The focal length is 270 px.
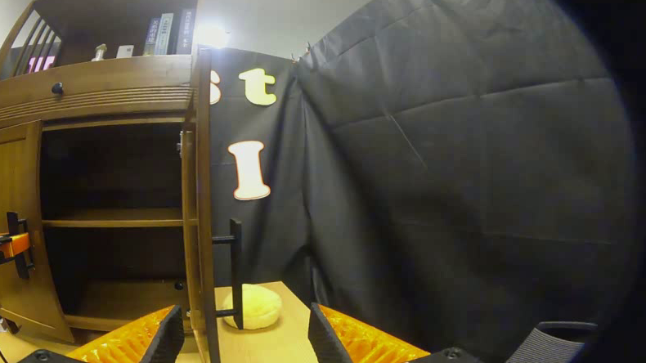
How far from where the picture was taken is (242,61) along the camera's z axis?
135.2 centimetres

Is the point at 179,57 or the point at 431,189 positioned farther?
the point at 431,189

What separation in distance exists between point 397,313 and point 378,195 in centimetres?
46.7

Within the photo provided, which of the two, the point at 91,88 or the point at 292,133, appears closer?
the point at 91,88

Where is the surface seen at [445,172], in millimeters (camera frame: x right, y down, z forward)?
(321, -29, 632)

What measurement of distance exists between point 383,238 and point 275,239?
601 millimetres

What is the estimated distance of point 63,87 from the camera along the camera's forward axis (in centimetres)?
30.2

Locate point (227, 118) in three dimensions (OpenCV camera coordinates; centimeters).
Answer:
(-46.6, -37.5, 124.0)

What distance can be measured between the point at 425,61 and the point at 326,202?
767mm

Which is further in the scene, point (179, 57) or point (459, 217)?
point (459, 217)

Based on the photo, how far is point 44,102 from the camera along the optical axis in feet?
0.912

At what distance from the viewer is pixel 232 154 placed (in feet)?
3.989

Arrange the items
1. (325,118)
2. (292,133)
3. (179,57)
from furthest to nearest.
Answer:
(292,133) > (325,118) > (179,57)

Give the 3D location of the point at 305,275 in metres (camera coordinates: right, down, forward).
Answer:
(-0.068, 0.528, 1.242)

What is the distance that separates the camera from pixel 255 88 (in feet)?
4.462

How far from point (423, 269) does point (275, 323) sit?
47.0 cm

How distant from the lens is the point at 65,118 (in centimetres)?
31.0

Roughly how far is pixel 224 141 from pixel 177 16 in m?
0.748

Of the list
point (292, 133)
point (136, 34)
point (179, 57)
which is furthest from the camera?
point (292, 133)

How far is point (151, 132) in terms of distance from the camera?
0.489 meters

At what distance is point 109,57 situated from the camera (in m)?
0.587

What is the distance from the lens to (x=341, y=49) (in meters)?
1.054

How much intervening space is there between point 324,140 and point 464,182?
0.775 meters
